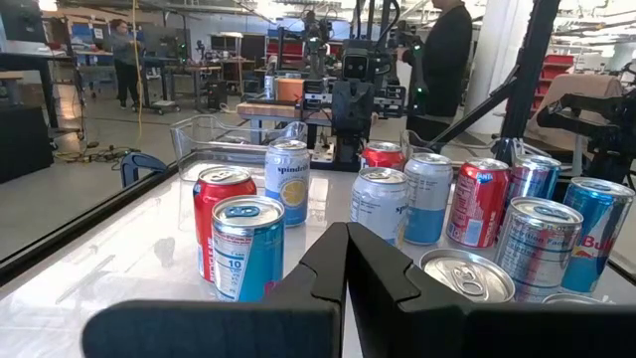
Q: What's the along-axis gap between the gripper tips and the silver can at column 381, row 187? (Unit: m) Number only.
A: 0.229
Q: For the fingertips, which is closer: the red soda can at column 383, row 154 or the silver-blue can at column 248, row 215?
A: silver-blue can
Q: Which side would I find the silver can at column 381, row 187 on relative to my fingers, left or right?
A: right
